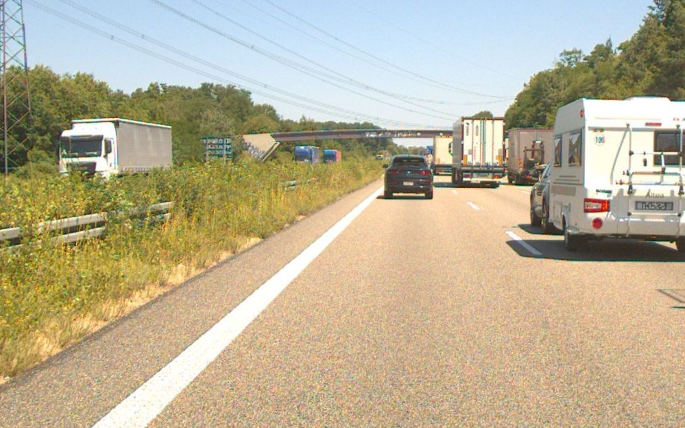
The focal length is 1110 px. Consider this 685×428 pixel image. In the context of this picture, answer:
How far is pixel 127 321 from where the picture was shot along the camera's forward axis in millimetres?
10748

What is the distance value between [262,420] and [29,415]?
1.42 metres

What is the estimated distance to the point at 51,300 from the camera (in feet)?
32.4

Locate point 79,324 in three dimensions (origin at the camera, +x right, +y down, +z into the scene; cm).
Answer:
(-233, 93, 1018)

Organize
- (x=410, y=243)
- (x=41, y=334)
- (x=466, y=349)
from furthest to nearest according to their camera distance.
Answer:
(x=410, y=243), (x=41, y=334), (x=466, y=349)

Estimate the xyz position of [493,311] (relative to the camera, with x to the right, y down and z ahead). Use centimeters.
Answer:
(155, 96, 1133)

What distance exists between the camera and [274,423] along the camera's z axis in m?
6.61

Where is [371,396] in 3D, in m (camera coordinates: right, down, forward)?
(0.19, 1.13, 7.28)

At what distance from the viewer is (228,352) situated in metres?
8.98

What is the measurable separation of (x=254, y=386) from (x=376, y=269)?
7.99m

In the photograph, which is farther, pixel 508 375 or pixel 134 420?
pixel 508 375

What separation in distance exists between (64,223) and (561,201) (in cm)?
1050

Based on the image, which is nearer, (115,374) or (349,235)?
(115,374)

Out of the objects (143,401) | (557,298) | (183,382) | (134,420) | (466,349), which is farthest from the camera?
(557,298)

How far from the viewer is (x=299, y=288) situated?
13.4 meters

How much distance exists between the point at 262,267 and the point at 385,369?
7.86m

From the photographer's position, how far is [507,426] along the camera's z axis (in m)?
6.45

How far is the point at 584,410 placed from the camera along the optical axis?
6.80 meters

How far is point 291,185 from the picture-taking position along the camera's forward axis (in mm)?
33948

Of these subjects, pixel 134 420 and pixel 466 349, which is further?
pixel 466 349

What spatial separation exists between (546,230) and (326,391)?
17.9 metres

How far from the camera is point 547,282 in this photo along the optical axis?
557 inches

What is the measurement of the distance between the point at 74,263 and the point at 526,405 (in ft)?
24.1
